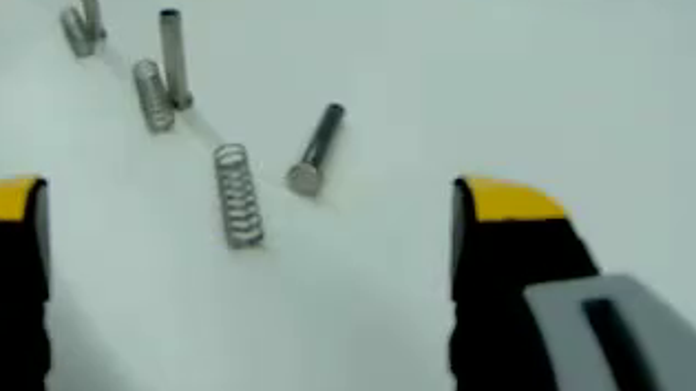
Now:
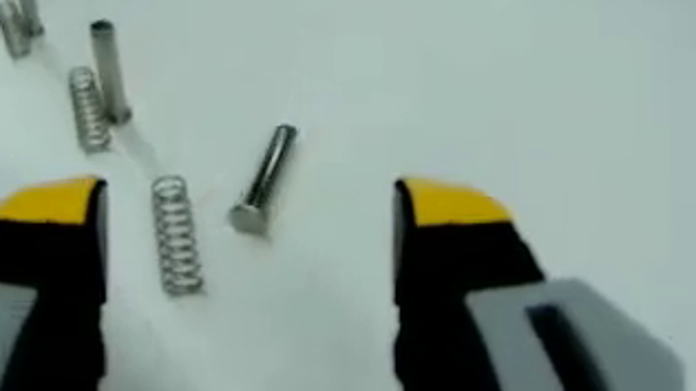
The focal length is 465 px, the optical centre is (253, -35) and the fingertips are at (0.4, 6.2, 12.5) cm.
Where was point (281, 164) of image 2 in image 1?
[331, 137]
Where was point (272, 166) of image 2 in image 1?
[324, 134]
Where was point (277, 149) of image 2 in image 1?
[327, 124]
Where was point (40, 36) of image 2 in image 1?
[103, 39]
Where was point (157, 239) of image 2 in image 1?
[220, 199]
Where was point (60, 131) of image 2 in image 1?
[126, 116]
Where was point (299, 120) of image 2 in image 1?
[346, 103]
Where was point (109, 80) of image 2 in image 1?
[173, 68]
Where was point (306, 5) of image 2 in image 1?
[347, 11]
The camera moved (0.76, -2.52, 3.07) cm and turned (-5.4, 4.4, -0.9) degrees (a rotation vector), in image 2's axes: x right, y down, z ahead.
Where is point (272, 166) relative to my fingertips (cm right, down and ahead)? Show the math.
In image 1: (324, 134)
Lens distortion: small
Without the rotation = (324, 134) rotated by (5.4, -4.4, 0.9) degrees = (284, 85)
Disparity in y = 85 - 166 = -81 px
Pixels from centre = 85 - (-35) = 120 px
Depth = (focal length × move down - pixels from centre × move ahead) / disparity = (465 × (-2.52) - 120 × 3.07) / (-81) = (-1171.8 - 368.4) / (-81) = -1540.2 / (-81) = 19.0 cm
Right of the camera ≈ 0.9 cm
Down from the camera ≈ 8.8 cm
Offset = (right, down, depth) - fingertips = (0.9, 8.8, 19.0) - (0.4, 6.2, 12.5) = (0.5, 2.6, 6.5) cm
Is that point where the fingertips would close? no
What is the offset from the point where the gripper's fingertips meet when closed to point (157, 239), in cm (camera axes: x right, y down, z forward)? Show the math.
In image 1: (220, 199)
Lens distortion: too large to triangulate
Depth by eye ≈ 16.2 cm
Right of the camera ≈ -3.9 cm
Down from the camera ≈ 11.1 cm
Offset = (right, down, depth) - fingertips = (-3.9, 11.1, 16.2) - (0.4, 6.2, 12.5) = (-4.3, 4.9, 3.7) cm
Is that point where the fingertips would close? no
